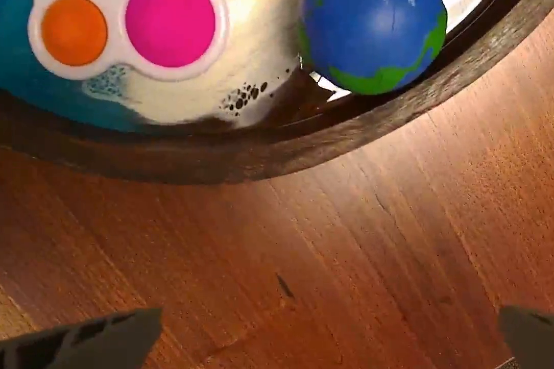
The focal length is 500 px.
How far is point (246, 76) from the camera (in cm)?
25.1
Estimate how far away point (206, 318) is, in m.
0.296
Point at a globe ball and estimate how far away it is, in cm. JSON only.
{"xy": [372, 19], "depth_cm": 18.8}
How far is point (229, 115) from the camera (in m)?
0.255
